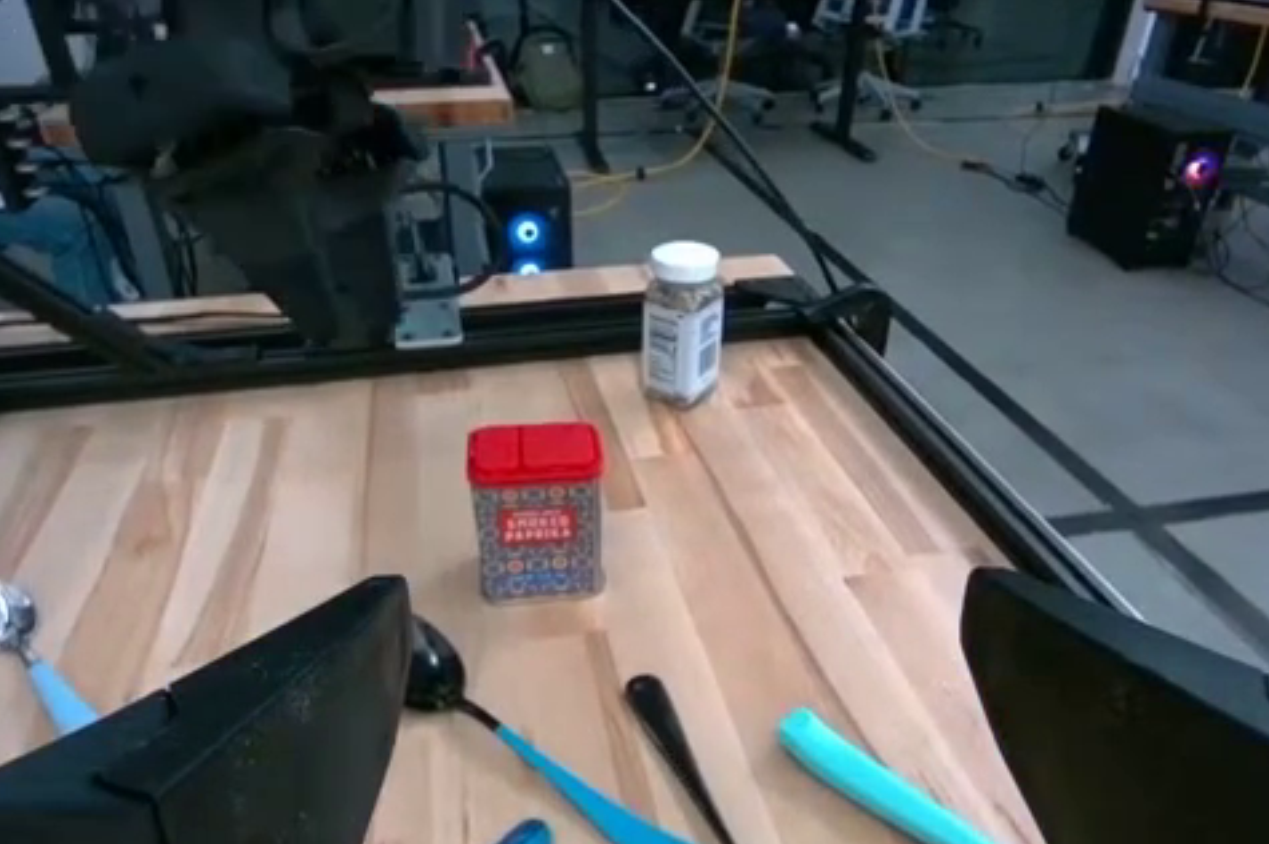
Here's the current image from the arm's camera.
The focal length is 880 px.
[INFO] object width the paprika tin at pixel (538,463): 6 cm
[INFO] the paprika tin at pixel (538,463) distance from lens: 41 cm
